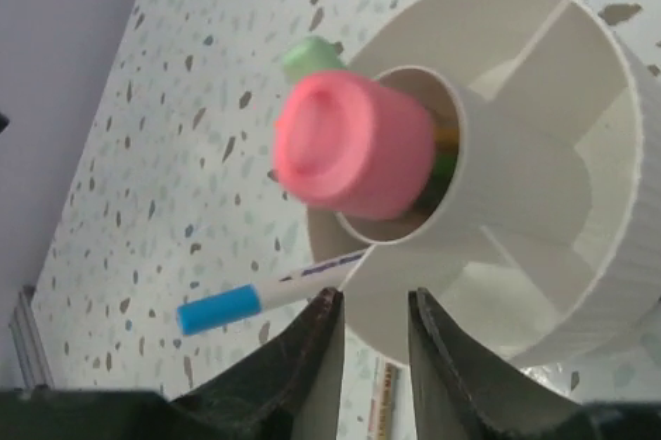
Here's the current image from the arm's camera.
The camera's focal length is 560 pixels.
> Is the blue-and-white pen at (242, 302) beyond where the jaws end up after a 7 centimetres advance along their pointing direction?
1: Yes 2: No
2
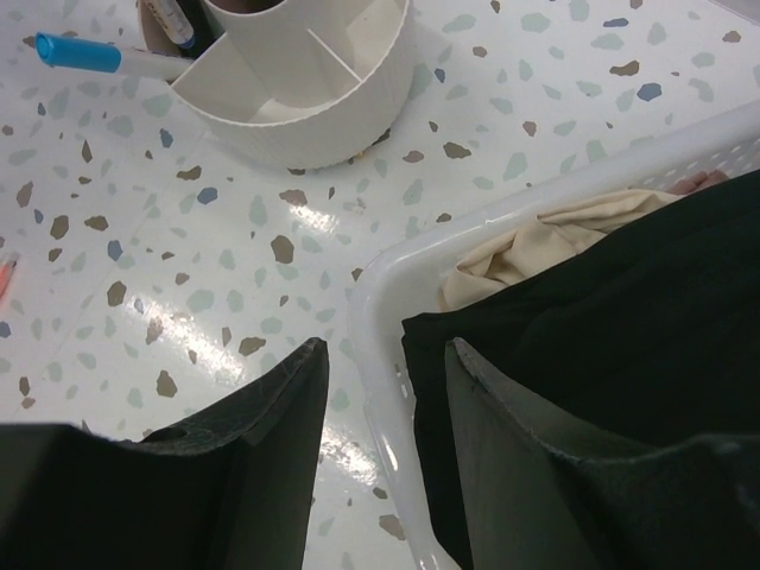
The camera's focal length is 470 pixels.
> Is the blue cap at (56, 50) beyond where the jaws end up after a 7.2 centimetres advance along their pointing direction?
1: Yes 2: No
1
